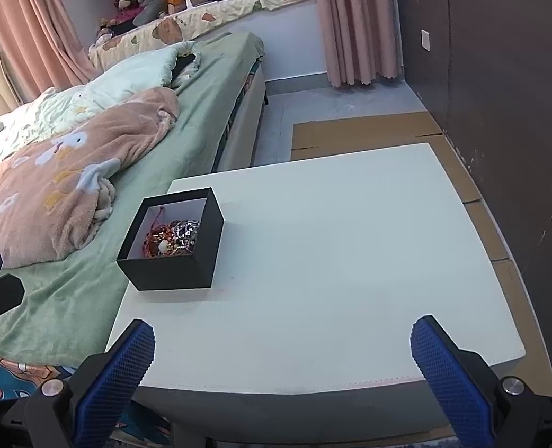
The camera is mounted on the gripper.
The distance from the camera to the spot at column 508, row 192 is 77.6 cm.
From where the picture was taken, the spot at column 291, row 230 is about 41.8 cm away.
Given the spot at column 311, row 372 and the spot at column 439, row 267, the farther one from the lens is the spot at column 439, row 267.
The depth at the spot at column 85, row 316 is 38.4 cm.
Measured from the camera, the spot at column 237, row 149 is 104.9 cm away.
From the viewpoint of this photo, the spot at column 193, row 274 is 36.0 cm away.
